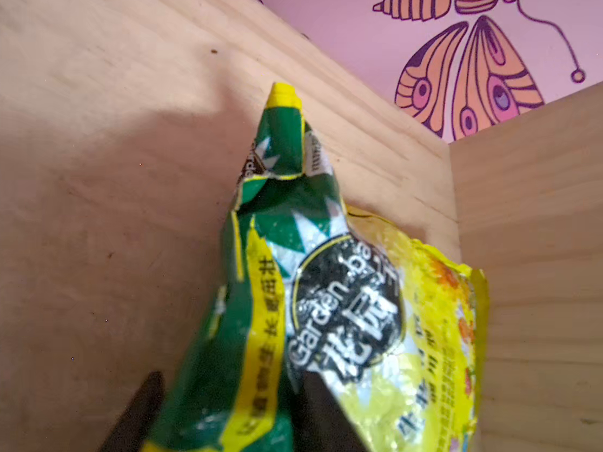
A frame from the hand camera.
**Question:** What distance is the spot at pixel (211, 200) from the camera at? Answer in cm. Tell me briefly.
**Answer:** Relative to the camera, the spot at pixel (211, 200) sits at a depth of 12.7 cm.

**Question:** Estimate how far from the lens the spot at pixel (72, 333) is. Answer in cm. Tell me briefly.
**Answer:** The distance between the lens and the spot at pixel (72, 333) is 8.9 cm.

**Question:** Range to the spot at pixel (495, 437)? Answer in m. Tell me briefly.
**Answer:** From the viewpoint of this photo, the spot at pixel (495, 437) is 0.209 m away.

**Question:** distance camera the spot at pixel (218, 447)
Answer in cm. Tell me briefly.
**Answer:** The spot at pixel (218, 447) lies at roughly 7.2 cm from the camera.

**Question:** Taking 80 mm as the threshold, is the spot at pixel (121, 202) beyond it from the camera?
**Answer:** Yes

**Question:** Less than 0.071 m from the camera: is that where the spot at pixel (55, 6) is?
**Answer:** No

